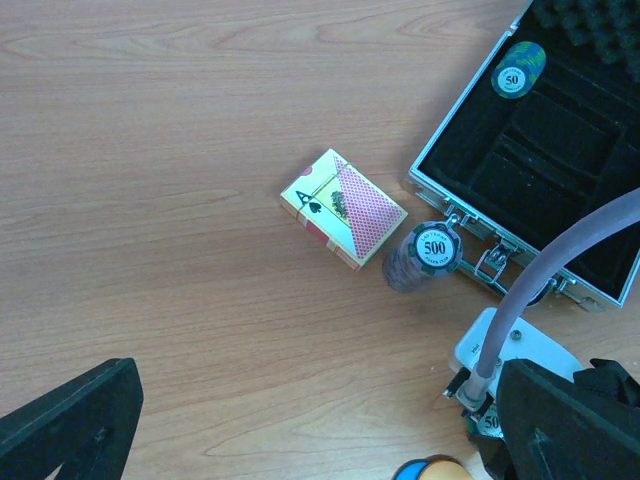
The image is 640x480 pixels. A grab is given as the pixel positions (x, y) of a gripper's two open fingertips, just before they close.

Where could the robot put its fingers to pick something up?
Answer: [[307, 245], [373, 180]]

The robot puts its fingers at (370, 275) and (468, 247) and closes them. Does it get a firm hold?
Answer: Yes

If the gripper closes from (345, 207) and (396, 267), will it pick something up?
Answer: No

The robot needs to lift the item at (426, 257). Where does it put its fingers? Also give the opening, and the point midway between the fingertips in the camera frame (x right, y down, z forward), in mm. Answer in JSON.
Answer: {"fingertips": [[394, 229], [446, 291]], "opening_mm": 61, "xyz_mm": [81, 14, 303]}

